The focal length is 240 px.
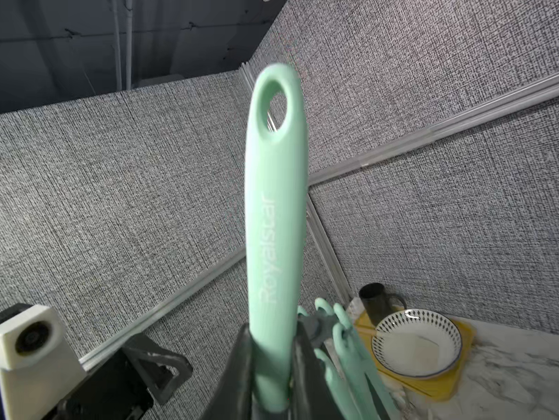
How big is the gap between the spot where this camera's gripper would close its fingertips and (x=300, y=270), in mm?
44

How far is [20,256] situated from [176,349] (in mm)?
421

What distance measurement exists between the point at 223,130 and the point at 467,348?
0.90 meters

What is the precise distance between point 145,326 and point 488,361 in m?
0.81

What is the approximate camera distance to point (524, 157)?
0.47m

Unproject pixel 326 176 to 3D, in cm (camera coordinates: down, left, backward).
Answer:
(-10.7, -15.7, -80.3)

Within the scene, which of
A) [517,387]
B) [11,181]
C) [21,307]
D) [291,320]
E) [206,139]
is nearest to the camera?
[291,320]

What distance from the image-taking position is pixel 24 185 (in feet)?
1.76

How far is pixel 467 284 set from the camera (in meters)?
0.64

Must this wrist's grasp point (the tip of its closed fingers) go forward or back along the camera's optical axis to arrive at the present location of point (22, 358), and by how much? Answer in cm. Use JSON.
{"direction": "forward", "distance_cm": 7.0}

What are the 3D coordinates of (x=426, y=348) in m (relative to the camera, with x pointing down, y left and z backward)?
(0.328, -0.373, -0.616)

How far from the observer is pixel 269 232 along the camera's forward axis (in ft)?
0.21

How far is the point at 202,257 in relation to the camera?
726 millimetres

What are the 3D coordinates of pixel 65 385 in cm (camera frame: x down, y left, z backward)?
(13.9, 18.2, -19.7)

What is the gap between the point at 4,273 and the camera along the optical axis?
0.50 metres

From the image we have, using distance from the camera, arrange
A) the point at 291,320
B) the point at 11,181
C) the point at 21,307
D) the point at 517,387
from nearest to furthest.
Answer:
the point at 291,320, the point at 21,307, the point at 517,387, the point at 11,181

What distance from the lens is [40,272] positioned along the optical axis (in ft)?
1.74

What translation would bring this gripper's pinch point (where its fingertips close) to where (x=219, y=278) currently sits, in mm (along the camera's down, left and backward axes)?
(155, 191, -649)

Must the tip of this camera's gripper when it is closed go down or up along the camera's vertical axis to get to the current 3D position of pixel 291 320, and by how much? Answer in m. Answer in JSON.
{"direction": "up", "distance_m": 0.018}

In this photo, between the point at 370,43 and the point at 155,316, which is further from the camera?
the point at 155,316

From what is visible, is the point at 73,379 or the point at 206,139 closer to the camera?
the point at 73,379

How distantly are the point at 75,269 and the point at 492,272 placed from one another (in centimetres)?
101.7

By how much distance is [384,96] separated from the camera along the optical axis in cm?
60.2

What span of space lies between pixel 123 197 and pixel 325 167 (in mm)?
635

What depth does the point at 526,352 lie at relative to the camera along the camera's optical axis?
51.9 cm

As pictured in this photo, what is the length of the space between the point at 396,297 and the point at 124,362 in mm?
745

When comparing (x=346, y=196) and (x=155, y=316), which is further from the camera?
(x=346, y=196)
